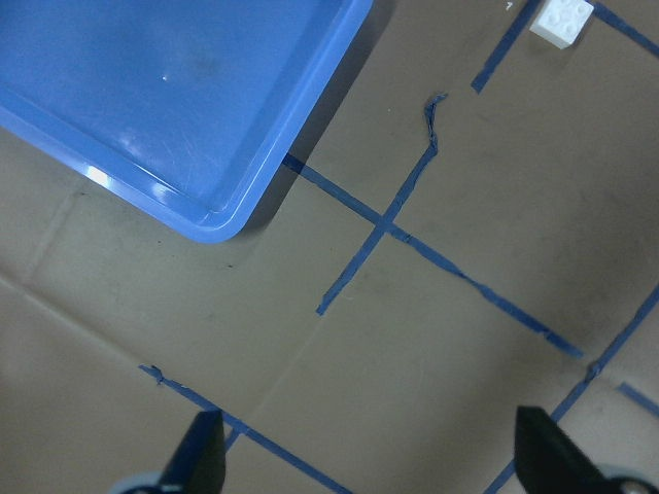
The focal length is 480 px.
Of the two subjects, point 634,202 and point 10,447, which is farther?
point 10,447

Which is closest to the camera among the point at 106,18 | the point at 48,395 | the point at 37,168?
the point at 106,18

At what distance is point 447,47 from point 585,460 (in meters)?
0.356

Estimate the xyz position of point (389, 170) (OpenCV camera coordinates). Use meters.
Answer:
(0.050, -0.067, 0.415)

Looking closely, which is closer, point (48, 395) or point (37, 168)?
point (37, 168)

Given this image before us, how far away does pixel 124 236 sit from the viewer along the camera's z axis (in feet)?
1.431

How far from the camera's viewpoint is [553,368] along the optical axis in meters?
0.440

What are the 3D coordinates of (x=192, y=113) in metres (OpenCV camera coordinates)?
(-0.120, -0.115, 0.413)

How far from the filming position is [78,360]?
0.460 meters

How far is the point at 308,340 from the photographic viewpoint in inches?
17.55

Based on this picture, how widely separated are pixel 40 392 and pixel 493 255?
45.2cm

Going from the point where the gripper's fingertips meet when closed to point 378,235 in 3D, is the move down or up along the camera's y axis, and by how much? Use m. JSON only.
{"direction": "up", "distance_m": 0.068}

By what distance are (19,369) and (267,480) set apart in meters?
0.266

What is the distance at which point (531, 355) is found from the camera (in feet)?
1.440

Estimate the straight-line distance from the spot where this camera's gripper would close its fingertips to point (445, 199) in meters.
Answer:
0.289

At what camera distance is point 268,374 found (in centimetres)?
45.3

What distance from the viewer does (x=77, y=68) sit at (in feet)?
1.346

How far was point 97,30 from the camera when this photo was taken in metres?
0.404

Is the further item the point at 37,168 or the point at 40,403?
the point at 40,403

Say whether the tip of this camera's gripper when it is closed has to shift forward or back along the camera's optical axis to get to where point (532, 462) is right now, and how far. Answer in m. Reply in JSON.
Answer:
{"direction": "back", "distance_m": 0.028}

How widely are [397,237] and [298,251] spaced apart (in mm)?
90

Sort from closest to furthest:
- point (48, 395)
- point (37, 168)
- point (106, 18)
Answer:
point (106, 18), point (37, 168), point (48, 395)

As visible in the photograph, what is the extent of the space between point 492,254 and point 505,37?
18.1 cm

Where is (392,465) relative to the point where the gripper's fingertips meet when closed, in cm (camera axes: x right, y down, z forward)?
(4.8, 15.5, 30.5)

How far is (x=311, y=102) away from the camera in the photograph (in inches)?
14.92

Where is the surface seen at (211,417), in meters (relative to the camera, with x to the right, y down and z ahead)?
(-0.035, 0.049, 0.139)

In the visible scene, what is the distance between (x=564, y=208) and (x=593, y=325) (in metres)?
0.112
